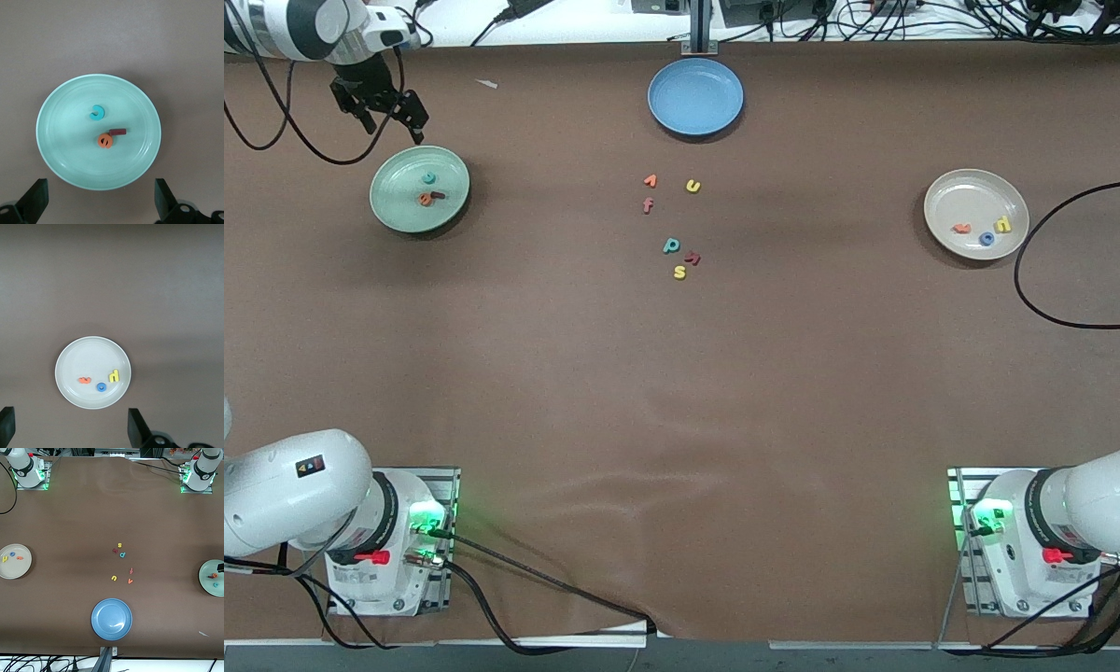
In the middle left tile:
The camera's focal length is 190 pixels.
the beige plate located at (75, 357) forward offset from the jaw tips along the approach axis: 35.1cm.
